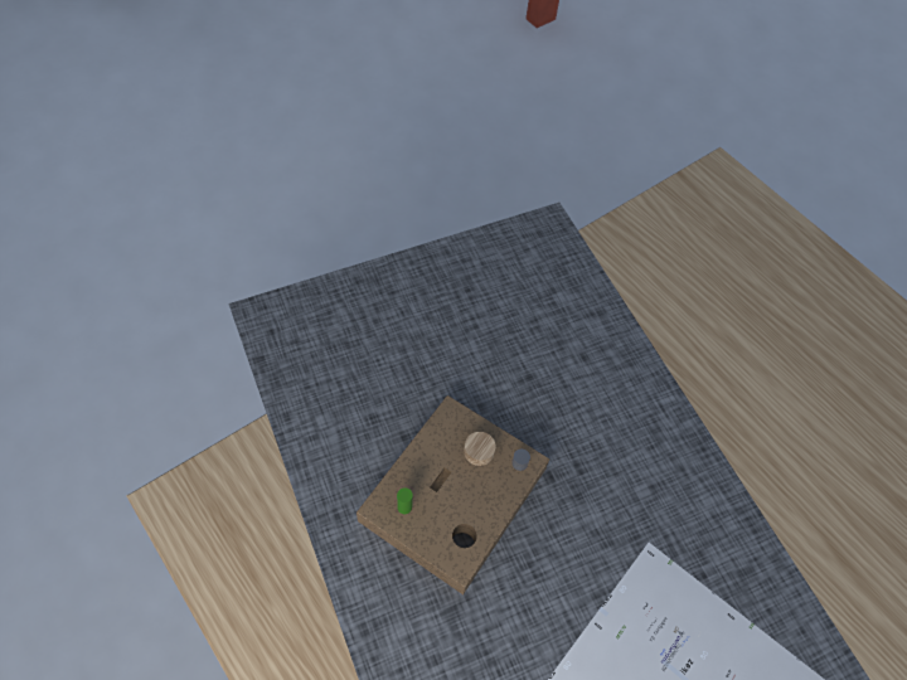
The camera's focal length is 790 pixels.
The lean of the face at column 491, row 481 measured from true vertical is 90°.
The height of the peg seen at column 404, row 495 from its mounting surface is 3 centimetres.
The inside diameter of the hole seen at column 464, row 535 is 2 centimetres.
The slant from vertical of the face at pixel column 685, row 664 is 90°.
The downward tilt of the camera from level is 58°.
